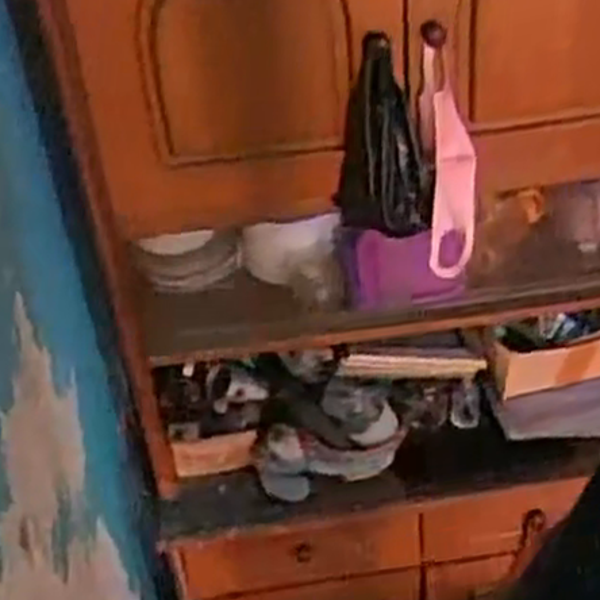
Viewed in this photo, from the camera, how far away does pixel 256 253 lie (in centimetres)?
152.7

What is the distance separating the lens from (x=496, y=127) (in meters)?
1.24

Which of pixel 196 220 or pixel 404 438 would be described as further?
pixel 404 438

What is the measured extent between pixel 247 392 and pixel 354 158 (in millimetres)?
480

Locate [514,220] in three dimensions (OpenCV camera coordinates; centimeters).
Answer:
(30.7, -11.3, 149.5)

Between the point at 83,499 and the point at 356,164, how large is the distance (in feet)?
1.77

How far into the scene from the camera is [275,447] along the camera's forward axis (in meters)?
1.52

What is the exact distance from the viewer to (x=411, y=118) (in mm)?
1209

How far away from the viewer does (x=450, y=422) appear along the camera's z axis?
1575 mm

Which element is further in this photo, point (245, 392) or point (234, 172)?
point (245, 392)

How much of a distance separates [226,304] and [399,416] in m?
0.30

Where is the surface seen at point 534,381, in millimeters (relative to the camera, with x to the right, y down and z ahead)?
(348, 121, 1556)

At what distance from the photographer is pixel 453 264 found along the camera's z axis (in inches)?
51.37

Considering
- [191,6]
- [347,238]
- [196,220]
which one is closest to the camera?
[191,6]

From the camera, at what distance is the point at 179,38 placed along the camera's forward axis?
4.035ft

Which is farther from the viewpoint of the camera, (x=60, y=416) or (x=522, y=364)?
(x=522, y=364)

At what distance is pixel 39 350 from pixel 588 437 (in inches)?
33.87

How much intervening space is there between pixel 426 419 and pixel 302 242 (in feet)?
1.05

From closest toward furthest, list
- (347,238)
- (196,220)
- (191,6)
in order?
1. (191,6)
2. (196,220)
3. (347,238)

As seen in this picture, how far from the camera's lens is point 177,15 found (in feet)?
3.88

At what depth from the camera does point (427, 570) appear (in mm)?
1636

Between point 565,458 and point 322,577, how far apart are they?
0.41m

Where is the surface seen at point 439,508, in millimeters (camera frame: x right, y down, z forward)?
(213, 317, 1599)
